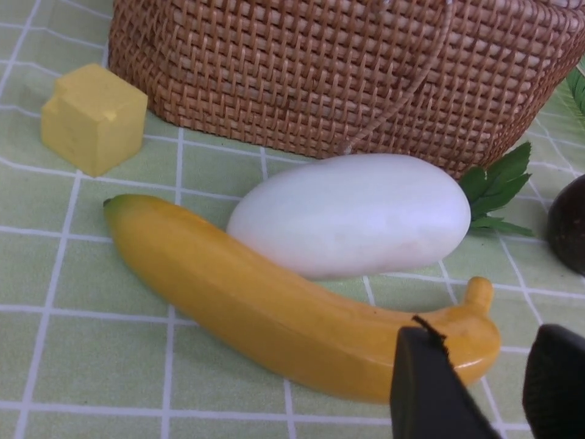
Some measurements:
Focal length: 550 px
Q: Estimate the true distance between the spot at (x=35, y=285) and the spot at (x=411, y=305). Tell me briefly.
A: 17.9 cm or so.
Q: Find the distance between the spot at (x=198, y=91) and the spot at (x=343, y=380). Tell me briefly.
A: roughly 18.0 cm
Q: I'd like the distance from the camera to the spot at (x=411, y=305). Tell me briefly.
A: 28.6 cm or so.
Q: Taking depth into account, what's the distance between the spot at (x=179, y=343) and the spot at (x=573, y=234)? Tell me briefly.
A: 23.5 cm or so.
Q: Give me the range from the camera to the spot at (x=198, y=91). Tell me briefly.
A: Its depth is about 30.9 cm.
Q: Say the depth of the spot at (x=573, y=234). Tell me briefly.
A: 32.7 cm or so.
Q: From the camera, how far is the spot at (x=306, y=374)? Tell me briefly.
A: The spot at (x=306, y=374) sits about 21.6 cm away.
